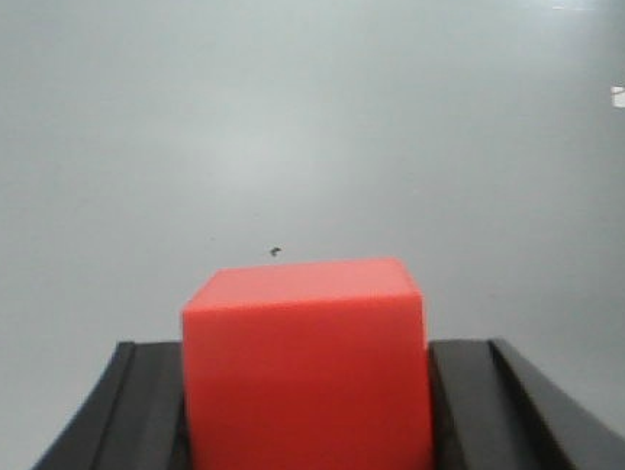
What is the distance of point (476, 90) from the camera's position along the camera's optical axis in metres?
1.646

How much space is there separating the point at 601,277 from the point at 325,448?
1.314 m

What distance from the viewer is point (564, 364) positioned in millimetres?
1207

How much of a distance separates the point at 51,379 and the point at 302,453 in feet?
4.013

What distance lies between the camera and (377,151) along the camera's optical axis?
1.536 metres

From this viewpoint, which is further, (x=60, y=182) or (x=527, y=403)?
(x=60, y=182)

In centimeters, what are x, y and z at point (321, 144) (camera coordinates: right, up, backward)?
(1.9, 19.8, -155.9)

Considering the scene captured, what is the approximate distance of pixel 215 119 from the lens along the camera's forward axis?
1624 mm

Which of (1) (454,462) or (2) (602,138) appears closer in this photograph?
(1) (454,462)

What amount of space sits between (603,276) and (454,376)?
1.310 m

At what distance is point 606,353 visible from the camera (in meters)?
1.216

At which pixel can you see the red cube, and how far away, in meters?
(306, 409), 0.101 meters

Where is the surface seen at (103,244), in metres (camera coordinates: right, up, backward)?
(-0.407, -0.018, -1.407)

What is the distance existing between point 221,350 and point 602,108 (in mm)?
1651

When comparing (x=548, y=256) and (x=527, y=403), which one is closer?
(x=527, y=403)

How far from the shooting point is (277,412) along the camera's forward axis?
10.1cm

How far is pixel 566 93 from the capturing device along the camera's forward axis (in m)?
1.624

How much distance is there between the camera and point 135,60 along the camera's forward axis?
177.7cm
